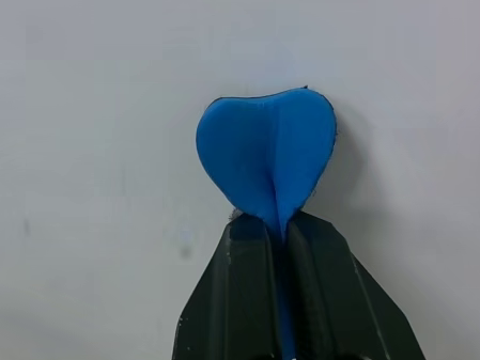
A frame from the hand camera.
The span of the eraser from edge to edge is 0.028 m.
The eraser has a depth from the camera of 0.092 m.
